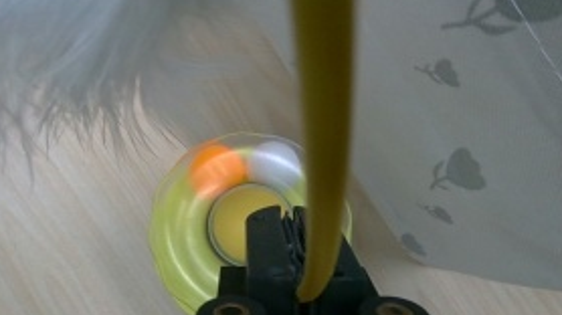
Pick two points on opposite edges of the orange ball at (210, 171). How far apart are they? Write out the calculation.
True size: about 2.1 cm
Endpoints: (192, 181), (240, 155)
Size in the image = sqrt((240 - 192)^2 + (181 - 155)^2) = 55 px
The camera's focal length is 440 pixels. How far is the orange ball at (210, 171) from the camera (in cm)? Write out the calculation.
Distance from the camera = focal length * true size / size in the image = 440 * 2.1 / 55 = 16.8 cm
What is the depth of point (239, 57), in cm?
28.9
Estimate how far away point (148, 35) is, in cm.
28.3
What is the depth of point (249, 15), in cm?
29.0
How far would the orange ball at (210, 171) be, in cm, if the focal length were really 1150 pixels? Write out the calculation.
Distance from the camera = focal length * true size / size in the image = 1150 * 2.1 / 55 = 43.9 cm
